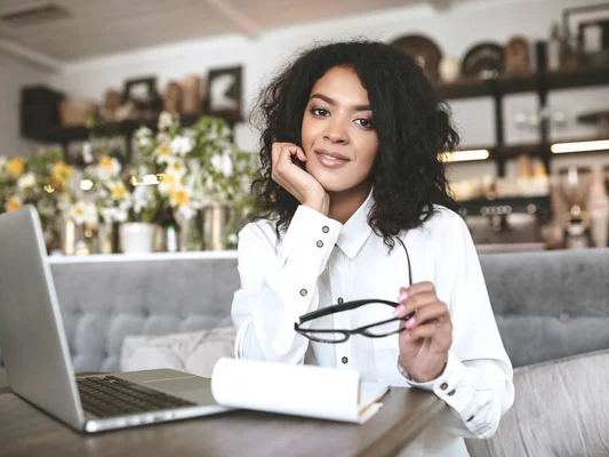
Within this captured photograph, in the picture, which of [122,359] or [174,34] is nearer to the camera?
[122,359]

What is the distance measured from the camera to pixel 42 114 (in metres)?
5.77

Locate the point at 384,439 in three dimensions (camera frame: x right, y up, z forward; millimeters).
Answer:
(78, -206, 581)

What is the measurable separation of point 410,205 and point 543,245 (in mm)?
2707

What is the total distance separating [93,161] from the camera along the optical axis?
2.57 metres

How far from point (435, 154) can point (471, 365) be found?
1.71ft

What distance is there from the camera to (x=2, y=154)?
5628mm

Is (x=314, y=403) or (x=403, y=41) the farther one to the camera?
(x=403, y=41)

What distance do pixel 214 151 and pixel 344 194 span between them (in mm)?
978

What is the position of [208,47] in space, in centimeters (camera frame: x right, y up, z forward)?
(-89, 167, 552)

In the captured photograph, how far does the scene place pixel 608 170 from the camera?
160 inches

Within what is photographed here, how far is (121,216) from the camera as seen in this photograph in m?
2.26

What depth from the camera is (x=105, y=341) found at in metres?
2.09

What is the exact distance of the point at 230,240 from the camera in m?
2.13

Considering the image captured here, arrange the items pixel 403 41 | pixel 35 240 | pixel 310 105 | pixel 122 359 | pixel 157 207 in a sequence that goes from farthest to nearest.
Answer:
pixel 403 41 → pixel 157 207 → pixel 122 359 → pixel 310 105 → pixel 35 240

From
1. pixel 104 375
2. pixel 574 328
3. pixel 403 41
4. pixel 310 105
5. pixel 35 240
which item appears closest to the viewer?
pixel 35 240

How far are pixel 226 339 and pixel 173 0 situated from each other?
3.64m

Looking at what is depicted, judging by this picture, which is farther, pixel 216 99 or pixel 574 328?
pixel 216 99

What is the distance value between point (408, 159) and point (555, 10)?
380 cm

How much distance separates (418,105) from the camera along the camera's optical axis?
4.34 feet

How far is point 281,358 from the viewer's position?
1.00m

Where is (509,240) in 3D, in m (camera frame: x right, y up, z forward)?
(1.31, -0.08, 3.78)

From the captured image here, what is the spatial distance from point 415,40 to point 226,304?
11.1 ft
